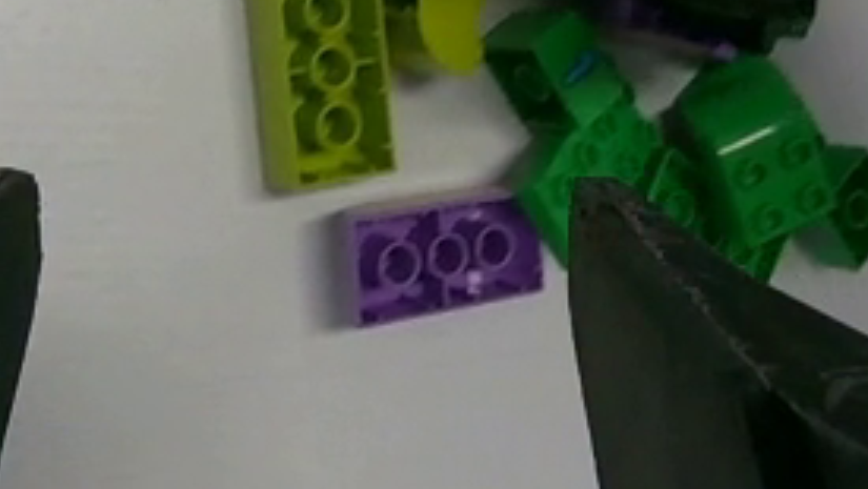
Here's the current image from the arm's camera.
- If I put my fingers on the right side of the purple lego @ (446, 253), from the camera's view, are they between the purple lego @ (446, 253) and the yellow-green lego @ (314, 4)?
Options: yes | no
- no
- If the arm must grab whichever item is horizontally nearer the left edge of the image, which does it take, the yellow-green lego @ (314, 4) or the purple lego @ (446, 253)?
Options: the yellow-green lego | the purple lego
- the yellow-green lego
